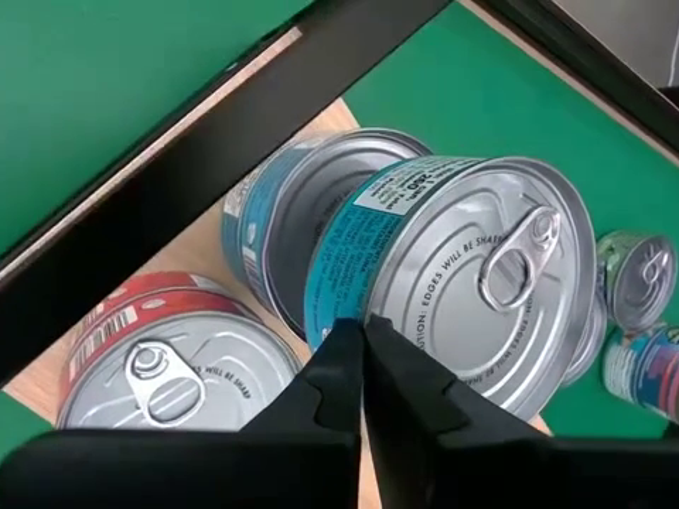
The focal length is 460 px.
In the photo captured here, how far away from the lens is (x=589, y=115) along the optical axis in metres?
0.370

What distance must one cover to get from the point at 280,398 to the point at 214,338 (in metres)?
0.091

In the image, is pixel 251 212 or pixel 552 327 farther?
pixel 251 212

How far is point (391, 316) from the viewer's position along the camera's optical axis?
117mm

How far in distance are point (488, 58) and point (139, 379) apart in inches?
11.48

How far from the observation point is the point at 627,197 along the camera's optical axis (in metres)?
0.418

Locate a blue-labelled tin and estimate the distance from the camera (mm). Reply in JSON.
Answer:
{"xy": [468, 269], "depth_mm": 127}

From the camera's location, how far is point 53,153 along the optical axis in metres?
0.205

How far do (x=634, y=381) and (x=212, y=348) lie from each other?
1.420 feet

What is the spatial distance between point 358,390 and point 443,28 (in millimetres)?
281

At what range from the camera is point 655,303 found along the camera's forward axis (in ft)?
1.420

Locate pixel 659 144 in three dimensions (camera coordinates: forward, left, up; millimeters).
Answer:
(421, -279, 96)

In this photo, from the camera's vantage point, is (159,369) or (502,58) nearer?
(159,369)

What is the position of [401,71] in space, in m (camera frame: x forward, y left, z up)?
(0.283, -0.037, 0.112)

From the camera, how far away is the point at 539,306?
145 millimetres

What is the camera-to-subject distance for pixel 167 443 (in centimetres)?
3.4

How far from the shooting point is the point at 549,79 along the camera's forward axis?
34.3cm

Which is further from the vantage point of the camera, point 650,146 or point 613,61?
point 650,146
